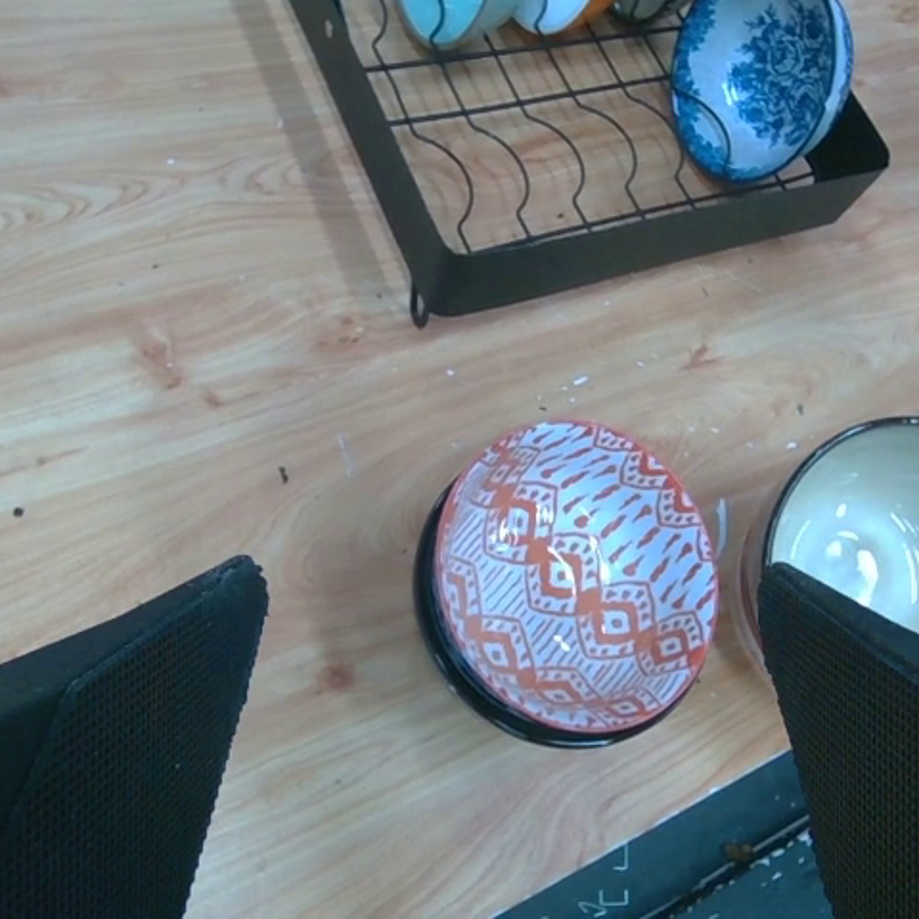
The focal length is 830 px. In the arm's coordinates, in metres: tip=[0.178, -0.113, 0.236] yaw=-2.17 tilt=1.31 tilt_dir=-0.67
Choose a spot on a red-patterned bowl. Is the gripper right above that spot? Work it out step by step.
Red-patterned bowl: at (573, 575)
Where the gripper would land: (383, 724)
Error right in the image ~ 0.060 m
Error up in the image ~ 0.048 m
Image right, in the arm's axes = (cos(yaw), sin(yaw)) = (cos(-2.17), sin(-2.17)) = (-0.564, -0.826)
Image up, in the arm's axes = (-sin(yaw), cos(yaw)) = (0.826, -0.564)
Move = error right * image right + error up * image up = 0.060 * (-0.564, -0.826) + 0.048 * (0.826, -0.564) = (0.006, -0.077) m
Target = tip + move = (0.178, -0.113) + (0.006, -0.077) = (0.184, -0.190) m
Distance to move = sqrt(0.006**2 + (-0.077)**2) = 0.077 m
Lined up (within 0.02 m)? 0.077 >= 0.02, so no
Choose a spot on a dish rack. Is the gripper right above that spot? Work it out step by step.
Dish rack: at (546, 196)
Where the gripper would land: (383, 724)
Error right in the image ~ 0.071 m
Error up in the image ~ 0.299 m
Image right, in the arm's axes = (cos(yaw), sin(yaw)) = (cos(-2.17), sin(-2.17)) = (-0.564, -0.826)
Image up, in the arm's axes = (-sin(yaw), cos(yaw)) = (0.826, -0.564)
Move = error right * image right + error up * image up = 0.071 * (-0.564, -0.826) + 0.299 * (0.826, -0.564) = (0.207, -0.227) m
Target = tip + move = (0.178, -0.113) + (0.207, -0.227) = (0.385, -0.340) m
Distance to move = sqrt(0.207**2 + (-0.227)**2) = 0.307 m
Lined up (within 0.02 m)? 0.307 >= 0.02, so no
